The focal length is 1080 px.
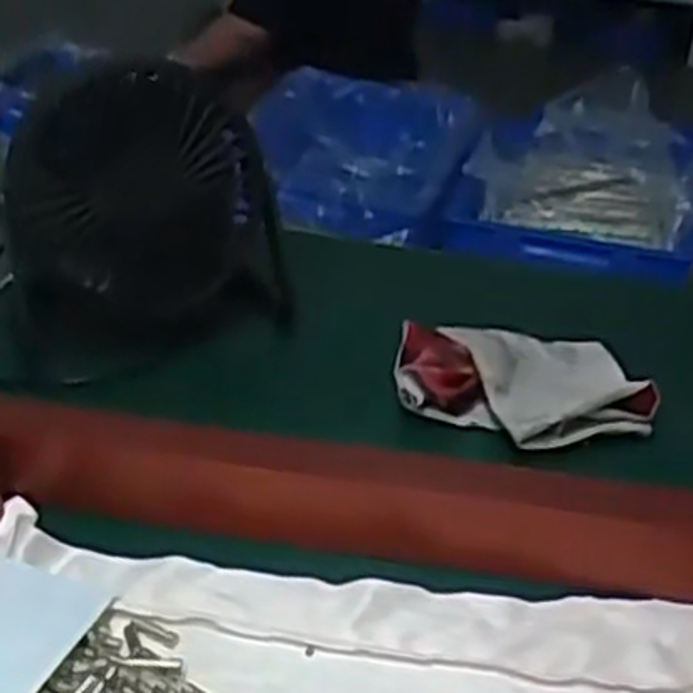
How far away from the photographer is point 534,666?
1.301 feet

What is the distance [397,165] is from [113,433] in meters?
1.330

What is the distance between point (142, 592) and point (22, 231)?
0.698 ft

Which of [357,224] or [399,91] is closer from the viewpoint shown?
[357,224]

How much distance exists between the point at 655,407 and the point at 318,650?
0.696 ft

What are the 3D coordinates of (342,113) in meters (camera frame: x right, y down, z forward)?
(-0.007, -0.366, 1.735)

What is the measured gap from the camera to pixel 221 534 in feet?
1.515

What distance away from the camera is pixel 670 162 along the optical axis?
154.0cm

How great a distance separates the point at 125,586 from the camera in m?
0.425

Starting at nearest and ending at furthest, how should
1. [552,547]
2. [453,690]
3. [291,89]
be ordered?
[453,690]
[552,547]
[291,89]

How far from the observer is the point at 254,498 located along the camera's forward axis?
0.451 meters

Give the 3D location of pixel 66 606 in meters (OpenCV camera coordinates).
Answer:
(-0.107, 0.099, 0.407)

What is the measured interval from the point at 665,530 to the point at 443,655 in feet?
0.323

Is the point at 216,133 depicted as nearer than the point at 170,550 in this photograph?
No

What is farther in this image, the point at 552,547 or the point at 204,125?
the point at 204,125

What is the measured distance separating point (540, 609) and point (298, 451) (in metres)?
0.116

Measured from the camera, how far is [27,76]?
233.7 centimetres

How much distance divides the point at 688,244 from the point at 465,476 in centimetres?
93.3

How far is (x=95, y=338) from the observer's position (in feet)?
1.839

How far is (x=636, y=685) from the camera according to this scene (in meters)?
0.390

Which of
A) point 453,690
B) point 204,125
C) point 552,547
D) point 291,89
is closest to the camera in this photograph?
point 453,690

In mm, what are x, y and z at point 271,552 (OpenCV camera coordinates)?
(-31, 85, 443)

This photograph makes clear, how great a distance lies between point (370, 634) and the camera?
1.338ft
